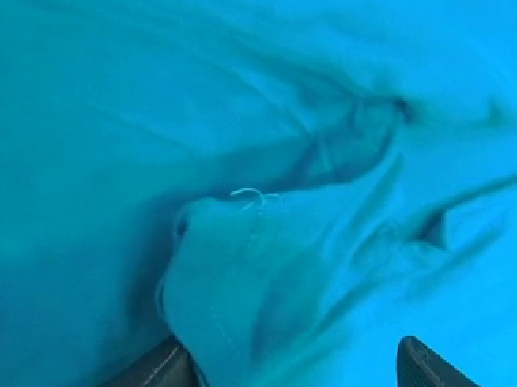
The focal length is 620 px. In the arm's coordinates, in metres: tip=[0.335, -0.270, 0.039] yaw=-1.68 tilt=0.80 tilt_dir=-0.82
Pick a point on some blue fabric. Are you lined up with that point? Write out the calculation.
Blue fabric: at (335, 123)
Spot straight below the gripper: (258, 324)
Error right in the image ≈ 0.024 m
Error up in the image ≈ 0.051 m
Image right, in the arm's axes = (cos(yaw), sin(yaw)) = (cos(-1.68), sin(-1.68)) = (-0.109, -0.994)
Image up, in the arm's axes = (-sin(yaw), cos(yaw)) = (0.994, -0.109)
Move = error right × image right + error up × image up = 0.024 × (-0.109, -0.994) + 0.051 × (0.994, -0.109) = (0.048, -0.029) m
Target = tip + move = (0.335, -0.270) + (0.048, -0.029) = (0.383, -0.299) m
Length of the move = √(0.048² + (-0.029)²) = 0.056 m
Lined up (within 0.02 m)? 0.056 ≥ 0.02, so no
